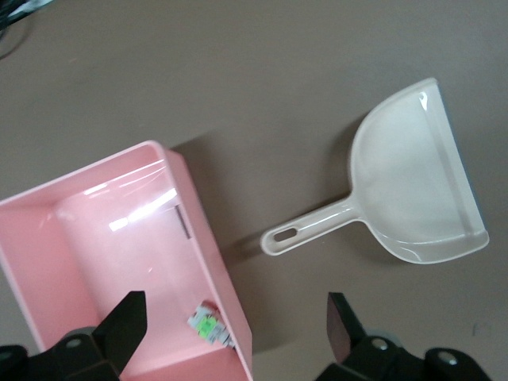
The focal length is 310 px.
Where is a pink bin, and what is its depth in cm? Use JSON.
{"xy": [117, 226], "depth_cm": 46.1}
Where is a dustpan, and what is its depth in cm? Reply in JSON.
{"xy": [411, 194], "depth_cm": 42.2}
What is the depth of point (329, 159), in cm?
43.2
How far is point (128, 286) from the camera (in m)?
0.467
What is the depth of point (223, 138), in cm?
44.0
